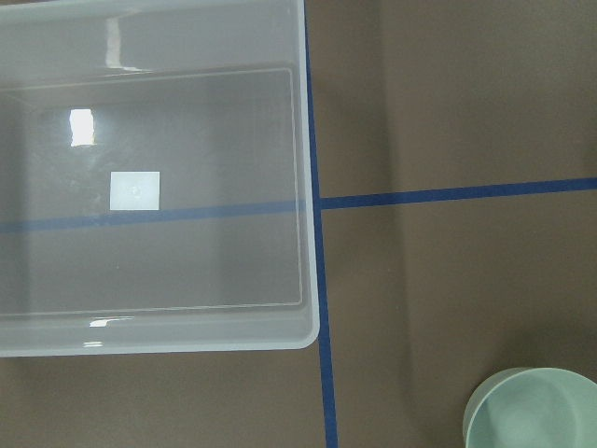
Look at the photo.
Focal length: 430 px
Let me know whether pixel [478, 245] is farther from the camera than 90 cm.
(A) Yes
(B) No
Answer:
(B) No
